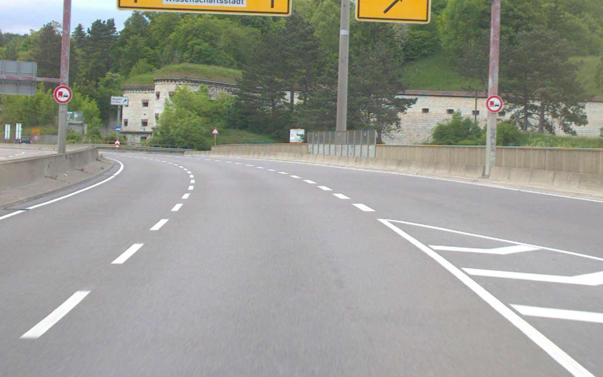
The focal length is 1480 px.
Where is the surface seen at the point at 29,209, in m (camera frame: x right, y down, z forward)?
(-4.97, 0.37, 27.15)

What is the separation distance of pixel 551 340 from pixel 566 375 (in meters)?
1.53

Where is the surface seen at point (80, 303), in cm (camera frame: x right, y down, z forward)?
(-194, 101, 1305)

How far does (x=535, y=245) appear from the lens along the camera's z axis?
64.9ft

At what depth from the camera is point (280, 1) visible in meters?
49.0

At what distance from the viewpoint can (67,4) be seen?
48686 mm

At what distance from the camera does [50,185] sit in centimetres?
3549

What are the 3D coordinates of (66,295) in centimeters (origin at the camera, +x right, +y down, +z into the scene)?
(-218, 98, 1374)

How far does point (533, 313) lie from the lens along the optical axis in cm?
1263

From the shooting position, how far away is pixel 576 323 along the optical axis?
11924mm

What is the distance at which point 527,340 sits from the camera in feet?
35.9

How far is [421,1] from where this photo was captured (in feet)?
162

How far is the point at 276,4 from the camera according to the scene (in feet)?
161
